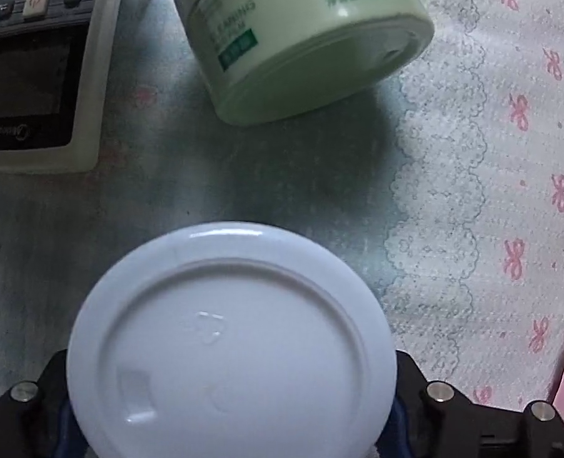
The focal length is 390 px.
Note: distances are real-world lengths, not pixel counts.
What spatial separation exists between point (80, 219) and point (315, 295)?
0.094 meters

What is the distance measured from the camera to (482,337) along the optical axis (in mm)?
133

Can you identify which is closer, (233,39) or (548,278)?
(233,39)

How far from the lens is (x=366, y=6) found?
0.074m

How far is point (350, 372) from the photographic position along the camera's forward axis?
0.074 metres

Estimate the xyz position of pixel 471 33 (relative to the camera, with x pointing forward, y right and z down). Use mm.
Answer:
(134, 83, -80)

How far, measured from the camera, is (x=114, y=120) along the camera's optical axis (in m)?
0.125

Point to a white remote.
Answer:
(34, 53)

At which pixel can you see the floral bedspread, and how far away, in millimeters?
(510,53), 134 millimeters

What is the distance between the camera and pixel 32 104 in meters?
0.099

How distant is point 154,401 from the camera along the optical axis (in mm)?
70

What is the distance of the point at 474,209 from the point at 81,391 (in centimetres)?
13.8

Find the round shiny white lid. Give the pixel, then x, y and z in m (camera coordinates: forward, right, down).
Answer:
(231, 368), at (0.071, -0.009, 0.027)

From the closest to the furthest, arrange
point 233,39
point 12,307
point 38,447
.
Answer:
point 38,447, point 233,39, point 12,307

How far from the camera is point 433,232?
0.434ft

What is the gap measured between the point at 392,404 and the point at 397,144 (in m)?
0.089

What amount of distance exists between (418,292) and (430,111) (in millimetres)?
66

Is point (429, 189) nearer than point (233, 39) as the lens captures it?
No

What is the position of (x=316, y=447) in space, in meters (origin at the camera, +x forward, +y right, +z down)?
(0.072, 0.009, 0.046)

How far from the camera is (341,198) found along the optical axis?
0.429 ft

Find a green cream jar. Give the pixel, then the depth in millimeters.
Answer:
(299, 18), 74 millimeters
